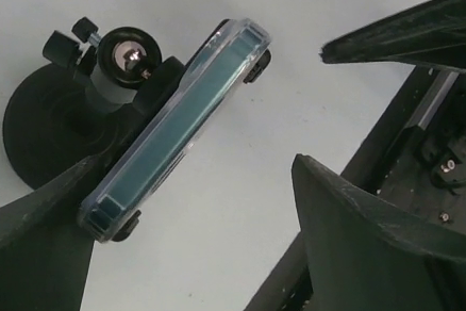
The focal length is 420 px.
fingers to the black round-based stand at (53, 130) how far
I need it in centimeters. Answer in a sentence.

Distance from the claw tips to the black round-based stand at (53, 130) is estimated at 20 centimeters.

